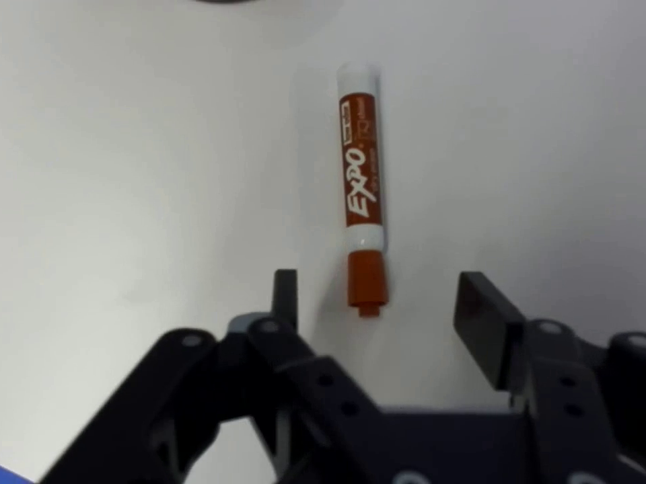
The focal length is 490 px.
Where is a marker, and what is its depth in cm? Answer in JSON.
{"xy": [354, 76], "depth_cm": 24.3}
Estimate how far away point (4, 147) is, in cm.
23.8
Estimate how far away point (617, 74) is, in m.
0.26
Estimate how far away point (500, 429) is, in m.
0.09
